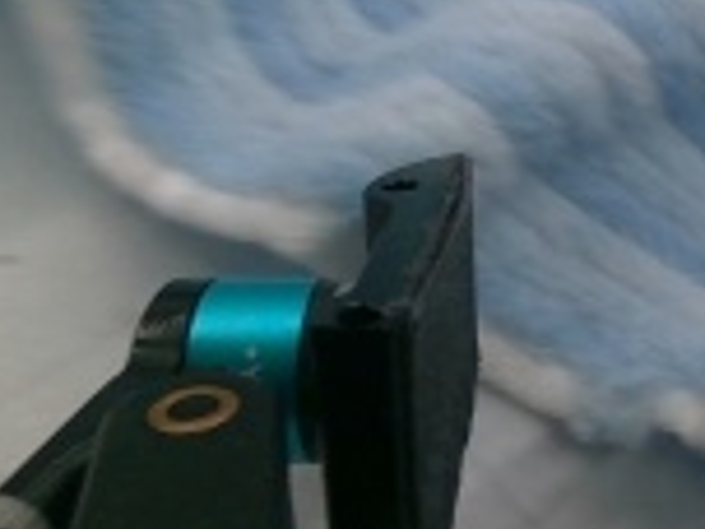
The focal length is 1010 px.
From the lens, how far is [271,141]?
0.12 meters

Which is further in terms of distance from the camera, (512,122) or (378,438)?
(512,122)

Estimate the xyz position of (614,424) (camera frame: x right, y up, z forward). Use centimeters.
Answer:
(3.0, -1.8, 11.2)

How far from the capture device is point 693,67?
0.400ft

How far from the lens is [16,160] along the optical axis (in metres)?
0.14

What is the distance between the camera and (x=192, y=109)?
0.402 feet

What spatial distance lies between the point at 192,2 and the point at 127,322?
3.9cm

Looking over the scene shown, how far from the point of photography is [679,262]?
0.11m

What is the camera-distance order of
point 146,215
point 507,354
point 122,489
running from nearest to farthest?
1. point 122,489
2. point 507,354
3. point 146,215

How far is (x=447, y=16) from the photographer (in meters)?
0.13

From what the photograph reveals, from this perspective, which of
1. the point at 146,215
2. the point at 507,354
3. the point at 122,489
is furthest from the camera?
the point at 146,215

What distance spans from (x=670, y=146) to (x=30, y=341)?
79 mm

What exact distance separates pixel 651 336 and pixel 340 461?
4.4 centimetres

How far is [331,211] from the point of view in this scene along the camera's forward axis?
0.352 ft

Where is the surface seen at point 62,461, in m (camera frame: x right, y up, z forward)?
(-0.019, -0.013, 0.075)

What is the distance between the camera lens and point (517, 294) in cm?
10.8

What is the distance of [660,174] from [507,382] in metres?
0.03

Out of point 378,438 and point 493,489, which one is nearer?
point 378,438

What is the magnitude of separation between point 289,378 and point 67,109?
0.07m

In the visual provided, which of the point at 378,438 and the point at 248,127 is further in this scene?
the point at 248,127

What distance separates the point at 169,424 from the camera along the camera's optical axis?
71mm

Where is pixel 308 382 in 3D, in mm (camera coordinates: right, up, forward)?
(-3, -9, 79)

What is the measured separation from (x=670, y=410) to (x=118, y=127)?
71 mm
